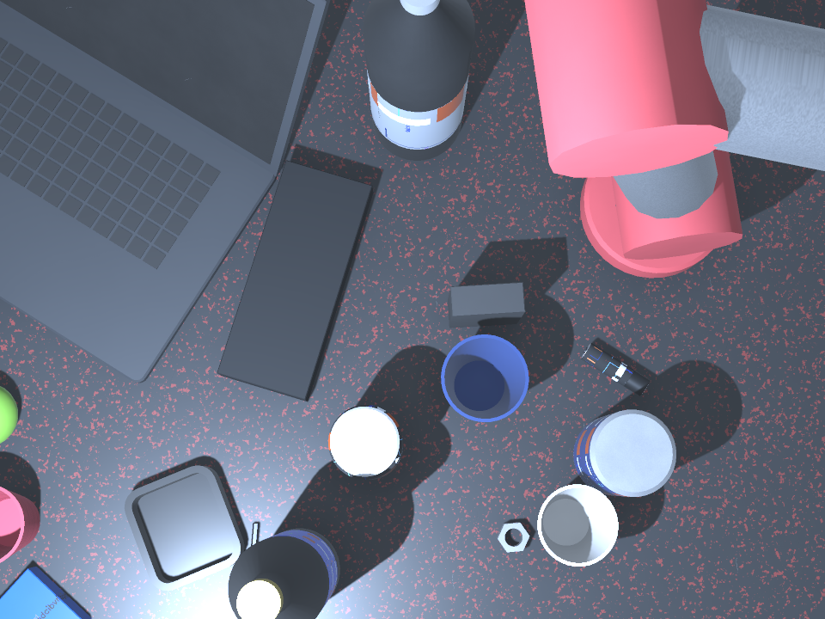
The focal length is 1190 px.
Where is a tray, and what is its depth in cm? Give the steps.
Pixel: (184, 527)
Opposite edges: (165, 477), (203, 577)
Size in pixels = √((203 - 165)² + (577 - 477)²) = 107 px
Actual size ≈ 9.6 cm
Depth = focal length · actual size / size in pixels = 1190 · 9.6 / 107 = 106.8 cm
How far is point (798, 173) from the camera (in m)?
1.162
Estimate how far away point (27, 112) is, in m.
1.154
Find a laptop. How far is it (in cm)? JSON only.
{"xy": [138, 156], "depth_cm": 114.9}
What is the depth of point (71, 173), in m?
1.147
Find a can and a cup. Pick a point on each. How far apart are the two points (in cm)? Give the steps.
Can: pixel (625, 454), depth ≈ 101.3 cm
Cup: pixel (485, 378), depth ≈ 112.8 cm
Offset in the image plane ≈ 12.6 cm
Depth offset = 112.8 - 101.3 = 11.5 cm
Distance = √(offset in the image plane² + depth offset²) = √(12.6² + 11.5²) = 17.1 cm
